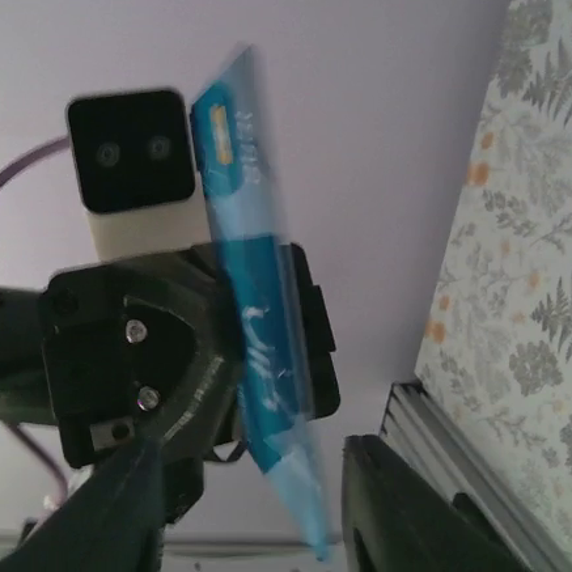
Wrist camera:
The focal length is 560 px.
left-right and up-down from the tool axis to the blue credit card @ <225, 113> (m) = 0.008 left and 0.051 up
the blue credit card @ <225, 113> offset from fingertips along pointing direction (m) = 0.038
